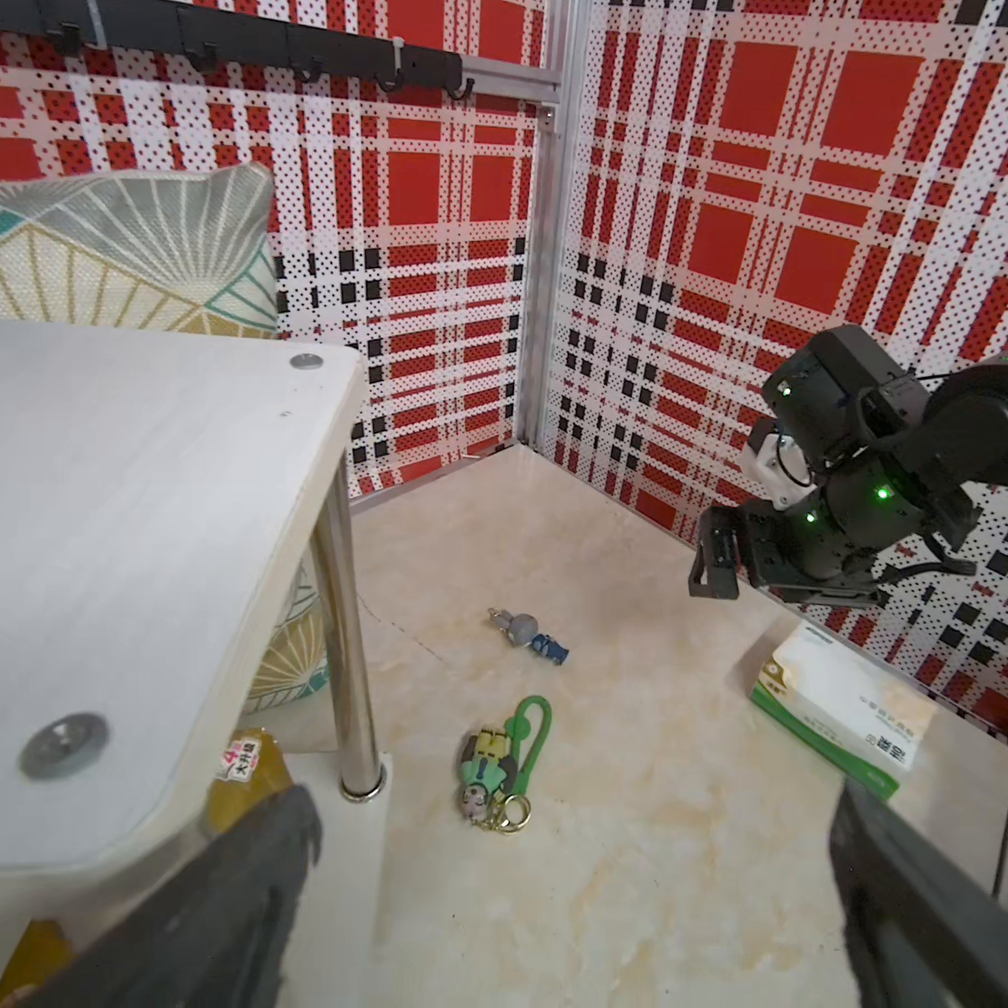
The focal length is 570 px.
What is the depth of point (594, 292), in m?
0.797
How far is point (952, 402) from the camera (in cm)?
29.4
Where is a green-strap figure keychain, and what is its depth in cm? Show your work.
Position in the image: (496, 774)
Endpoints: (463, 750), (533, 767)
Apparent span = √((533 − 463)² + (767 − 750)²) = 72 px
Real span ≈ 6.0 cm
Distance from the camera = focal length × real span / apparent span = 570 × 6.0 / 72 = 47.5 cm
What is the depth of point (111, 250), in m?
0.258
